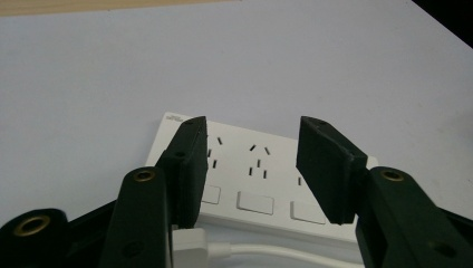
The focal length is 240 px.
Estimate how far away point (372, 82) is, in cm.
33.9
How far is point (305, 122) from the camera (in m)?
0.10
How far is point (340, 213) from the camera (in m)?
0.08
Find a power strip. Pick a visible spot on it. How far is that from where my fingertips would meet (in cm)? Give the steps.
Where the fingertips would meet: at (258, 138), depth ≈ 11.2 cm
Power strip: at (258, 198), depth ≈ 19.4 cm
Ahead = object depth - fingertip depth = 19.4 - 11.2 = 8.2 cm
Right of the fingertips ≈ 0.7 cm
Down from the fingertips ≈ 4.9 cm
Total distance = √(ahead² + right² + down²) = √(8.2² + 0.7² + 4.9²) = 9.6 cm
